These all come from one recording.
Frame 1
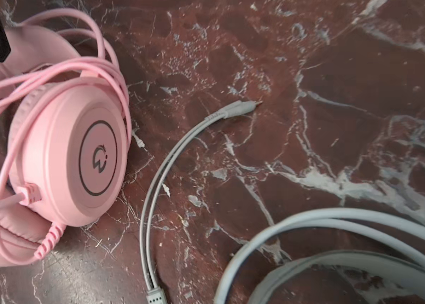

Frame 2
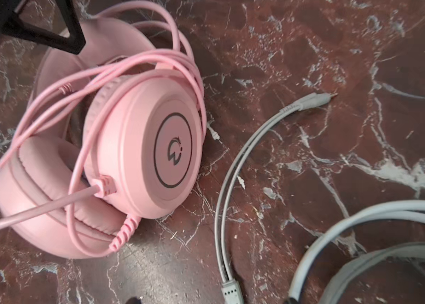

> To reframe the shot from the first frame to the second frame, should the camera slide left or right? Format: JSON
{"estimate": "left"}
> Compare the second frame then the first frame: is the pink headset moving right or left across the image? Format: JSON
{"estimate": "left"}
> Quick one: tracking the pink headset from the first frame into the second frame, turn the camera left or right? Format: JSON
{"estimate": "right"}
